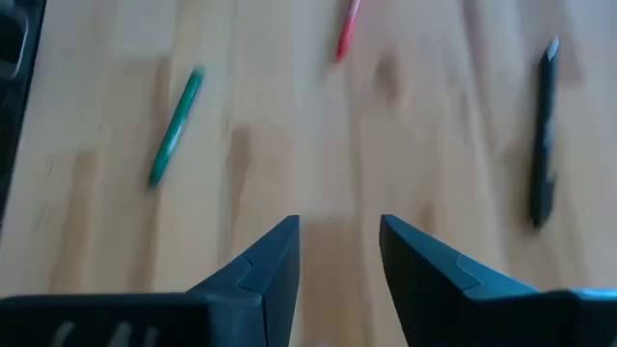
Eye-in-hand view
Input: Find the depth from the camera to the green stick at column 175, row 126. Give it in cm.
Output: Around 20.3 cm.
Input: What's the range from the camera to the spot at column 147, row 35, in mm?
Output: Roughly 223 mm.
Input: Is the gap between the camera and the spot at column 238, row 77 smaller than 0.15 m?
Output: No
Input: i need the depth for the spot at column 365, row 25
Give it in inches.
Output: Looks like 9.1 in.
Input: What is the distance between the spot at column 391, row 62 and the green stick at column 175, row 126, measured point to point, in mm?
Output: approx 156 mm
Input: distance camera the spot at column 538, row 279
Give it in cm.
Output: Close to 19.4 cm.
